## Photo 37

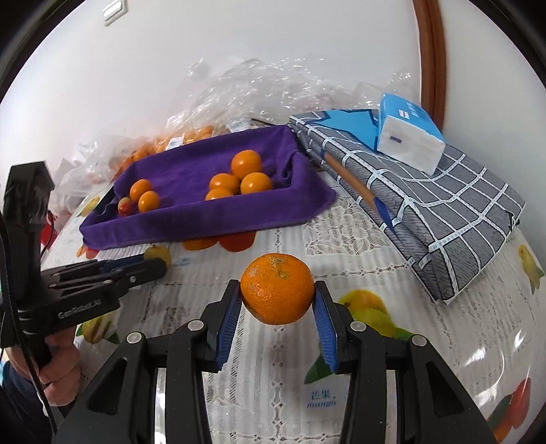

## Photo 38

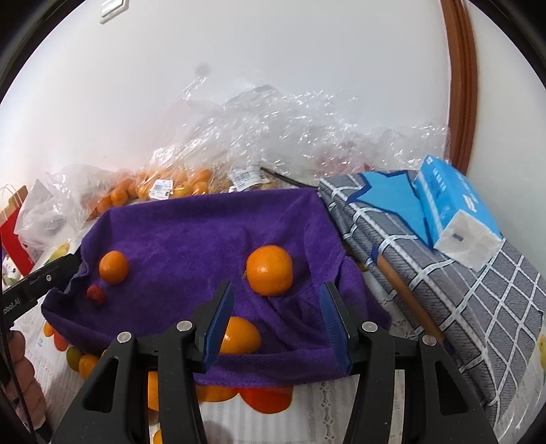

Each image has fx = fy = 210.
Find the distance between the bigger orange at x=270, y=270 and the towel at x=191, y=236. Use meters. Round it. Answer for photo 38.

It comes to 0.14 meters.

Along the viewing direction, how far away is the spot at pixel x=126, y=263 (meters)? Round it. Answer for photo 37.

The camera is 0.16 meters from the spot at pixel x=126, y=263.

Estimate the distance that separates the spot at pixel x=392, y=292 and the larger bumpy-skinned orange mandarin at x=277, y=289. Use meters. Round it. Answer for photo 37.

My estimate is 0.10 meters.

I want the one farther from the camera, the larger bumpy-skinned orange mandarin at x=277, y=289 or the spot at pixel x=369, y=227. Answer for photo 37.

It's the spot at pixel x=369, y=227.

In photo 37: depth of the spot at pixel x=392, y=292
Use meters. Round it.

Depth: 0.14 meters.

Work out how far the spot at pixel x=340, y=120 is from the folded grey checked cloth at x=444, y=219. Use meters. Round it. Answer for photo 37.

Just about 0.23 meters.

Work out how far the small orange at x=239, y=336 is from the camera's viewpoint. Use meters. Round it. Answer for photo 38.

That's 0.12 meters.

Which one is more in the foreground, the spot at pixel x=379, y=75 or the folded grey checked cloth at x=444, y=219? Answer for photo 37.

That would be the folded grey checked cloth at x=444, y=219.

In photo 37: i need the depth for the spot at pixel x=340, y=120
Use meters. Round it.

Close to 0.29 meters.

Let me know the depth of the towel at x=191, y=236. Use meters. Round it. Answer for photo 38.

0.25 meters, roughly.

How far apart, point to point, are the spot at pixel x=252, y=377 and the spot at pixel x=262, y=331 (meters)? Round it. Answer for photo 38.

Approximately 0.04 meters.

